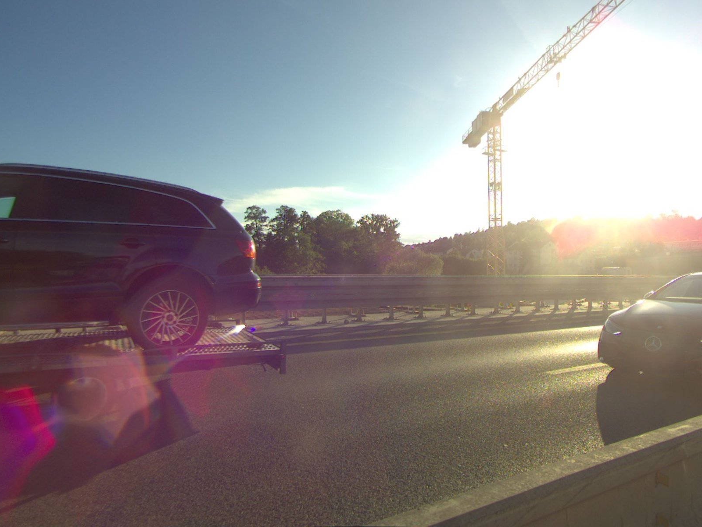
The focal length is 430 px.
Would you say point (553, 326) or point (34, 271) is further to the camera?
point (553, 326)

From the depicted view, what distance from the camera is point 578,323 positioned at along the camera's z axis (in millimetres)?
11058

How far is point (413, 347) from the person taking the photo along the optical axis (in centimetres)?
761

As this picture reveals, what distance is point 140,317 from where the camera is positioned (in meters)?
4.36

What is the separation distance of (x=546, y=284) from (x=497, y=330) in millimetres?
5655

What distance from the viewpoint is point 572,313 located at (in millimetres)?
13281

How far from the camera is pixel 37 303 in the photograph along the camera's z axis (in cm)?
392

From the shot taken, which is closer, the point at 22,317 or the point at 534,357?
the point at 22,317

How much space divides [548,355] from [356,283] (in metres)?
5.07

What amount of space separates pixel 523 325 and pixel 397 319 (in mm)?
3111

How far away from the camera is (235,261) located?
4.76 meters

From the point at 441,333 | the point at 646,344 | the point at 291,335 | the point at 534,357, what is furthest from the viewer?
the point at 441,333

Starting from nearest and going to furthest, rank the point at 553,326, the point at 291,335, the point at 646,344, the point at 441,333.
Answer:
the point at 291,335, the point at 646,344, the point at 441,333, the point at 553,326

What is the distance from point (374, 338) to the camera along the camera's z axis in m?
8.50

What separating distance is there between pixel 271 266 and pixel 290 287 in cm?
41

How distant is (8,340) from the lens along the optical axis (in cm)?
449

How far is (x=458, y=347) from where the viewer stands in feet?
24.8

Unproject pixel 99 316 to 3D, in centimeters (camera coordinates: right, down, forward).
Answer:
(-235, 48, 411)

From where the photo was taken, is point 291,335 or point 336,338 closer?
point 291,335

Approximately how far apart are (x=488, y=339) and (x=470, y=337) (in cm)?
38

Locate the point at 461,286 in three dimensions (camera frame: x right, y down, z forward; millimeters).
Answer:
(3249, 647, 12564)

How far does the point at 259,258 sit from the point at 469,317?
8.32 m

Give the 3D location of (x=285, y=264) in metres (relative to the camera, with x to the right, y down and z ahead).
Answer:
(-0.77, 0.01, 5.12)
